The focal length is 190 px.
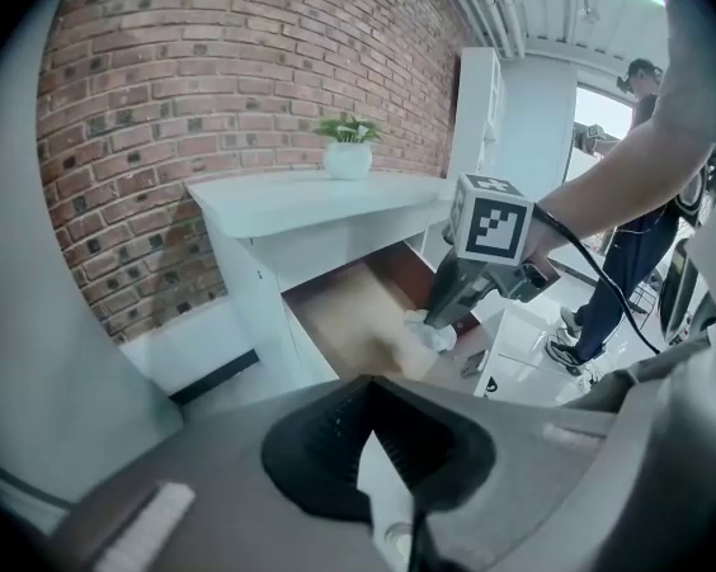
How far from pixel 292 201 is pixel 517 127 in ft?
9.66

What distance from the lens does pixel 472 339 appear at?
0.980ft

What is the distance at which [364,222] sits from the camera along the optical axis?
0.21m

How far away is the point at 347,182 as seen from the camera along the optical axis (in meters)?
0.20

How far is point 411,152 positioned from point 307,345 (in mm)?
1290

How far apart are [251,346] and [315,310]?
56.9cm

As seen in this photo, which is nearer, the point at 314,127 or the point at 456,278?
the point at 456,278

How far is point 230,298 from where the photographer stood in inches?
23.73

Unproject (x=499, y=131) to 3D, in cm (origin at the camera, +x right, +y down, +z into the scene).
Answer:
(145.5, -161.7, 137.1)

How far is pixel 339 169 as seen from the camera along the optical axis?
20.3 centimetres

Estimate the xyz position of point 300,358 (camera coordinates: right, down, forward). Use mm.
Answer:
(-73, 91, 230)

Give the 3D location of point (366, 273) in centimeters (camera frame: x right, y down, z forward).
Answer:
(1.9, -2.9, 43.8)

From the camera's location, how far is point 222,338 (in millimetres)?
627

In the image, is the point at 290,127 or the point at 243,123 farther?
the point at 290,127

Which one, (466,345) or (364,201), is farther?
(466,345)

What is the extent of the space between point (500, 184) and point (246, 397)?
93.4cm

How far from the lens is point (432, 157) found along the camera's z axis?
122.0cm

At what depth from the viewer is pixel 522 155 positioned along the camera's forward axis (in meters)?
1.56

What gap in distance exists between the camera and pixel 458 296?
20.6 cm

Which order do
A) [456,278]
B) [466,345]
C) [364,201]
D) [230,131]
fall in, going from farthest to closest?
[230,131], [466,345], [456,278], [364,201]

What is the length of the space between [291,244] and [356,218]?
7.9cm

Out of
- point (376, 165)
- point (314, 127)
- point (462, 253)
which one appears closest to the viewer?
point (462, 253)

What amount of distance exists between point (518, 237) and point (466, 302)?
96mm
